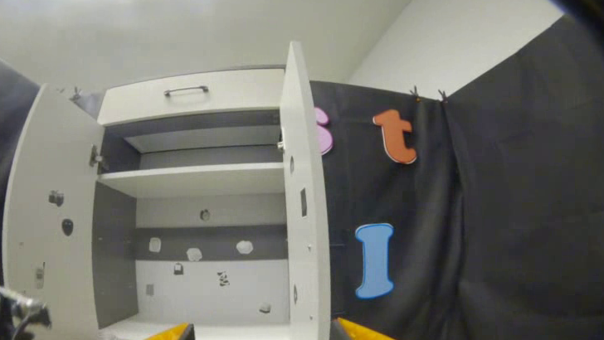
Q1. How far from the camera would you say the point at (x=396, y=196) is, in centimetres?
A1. 102.4 centimetres

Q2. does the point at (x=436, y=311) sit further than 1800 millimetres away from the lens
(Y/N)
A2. N

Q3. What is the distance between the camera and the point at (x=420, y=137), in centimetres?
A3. 114.7 centimetres

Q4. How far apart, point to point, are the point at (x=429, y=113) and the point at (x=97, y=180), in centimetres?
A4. 138.3 centimetres

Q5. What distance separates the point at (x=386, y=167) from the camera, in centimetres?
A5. 105.5 centimetres

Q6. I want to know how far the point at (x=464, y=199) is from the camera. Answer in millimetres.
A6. 1053 millimetres

